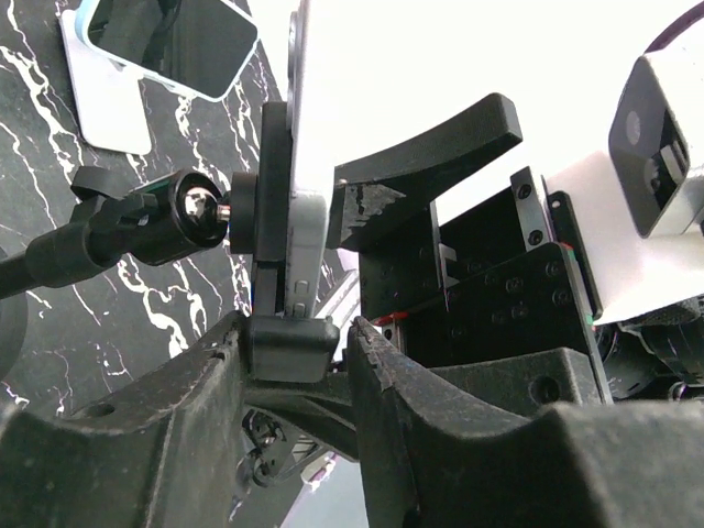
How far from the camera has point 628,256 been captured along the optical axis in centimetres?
15.7

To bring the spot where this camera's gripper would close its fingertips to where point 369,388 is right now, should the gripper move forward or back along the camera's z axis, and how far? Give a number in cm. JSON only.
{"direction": "back", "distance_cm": 5.0}

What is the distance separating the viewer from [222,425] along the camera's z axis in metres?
0.10

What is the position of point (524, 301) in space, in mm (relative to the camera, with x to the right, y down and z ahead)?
(57, 13, 166)

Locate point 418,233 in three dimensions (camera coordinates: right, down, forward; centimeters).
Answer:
(2.9, -1.3, 21.2)

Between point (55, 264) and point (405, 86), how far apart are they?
1.910ft

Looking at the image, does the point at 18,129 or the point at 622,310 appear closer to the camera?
the point at 622,310

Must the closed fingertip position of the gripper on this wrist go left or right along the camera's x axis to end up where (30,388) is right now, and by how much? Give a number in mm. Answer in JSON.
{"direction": "left", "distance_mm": 178}

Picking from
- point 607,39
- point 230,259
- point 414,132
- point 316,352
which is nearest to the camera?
point 316,352

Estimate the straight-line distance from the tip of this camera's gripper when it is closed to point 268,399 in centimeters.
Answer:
3.7

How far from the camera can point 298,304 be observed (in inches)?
4.70

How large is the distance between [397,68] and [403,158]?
0.51 metres

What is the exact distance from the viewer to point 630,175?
0.16 metres

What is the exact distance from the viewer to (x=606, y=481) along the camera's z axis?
32 millimetres

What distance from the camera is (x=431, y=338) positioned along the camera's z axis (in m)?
0.20

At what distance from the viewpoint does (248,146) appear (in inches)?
22.14

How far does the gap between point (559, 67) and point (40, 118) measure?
568 millimetres

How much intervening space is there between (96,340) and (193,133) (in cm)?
24.2

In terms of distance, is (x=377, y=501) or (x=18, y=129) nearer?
(x=377, y=501)

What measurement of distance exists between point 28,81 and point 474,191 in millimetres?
539

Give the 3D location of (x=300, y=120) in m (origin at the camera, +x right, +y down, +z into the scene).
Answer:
(-0.010, -0.028, 0.091)

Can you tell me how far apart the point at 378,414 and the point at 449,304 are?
108 mm

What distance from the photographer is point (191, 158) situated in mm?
459

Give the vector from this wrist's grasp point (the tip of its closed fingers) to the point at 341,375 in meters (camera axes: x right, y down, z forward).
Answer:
(0.014, 0.017, 0.007)

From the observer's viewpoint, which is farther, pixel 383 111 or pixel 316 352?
pixel 383 111

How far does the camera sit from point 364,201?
20.3 centimetres

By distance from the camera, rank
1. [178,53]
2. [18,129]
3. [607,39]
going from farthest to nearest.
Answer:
[607,39], [178,53], [18,129]
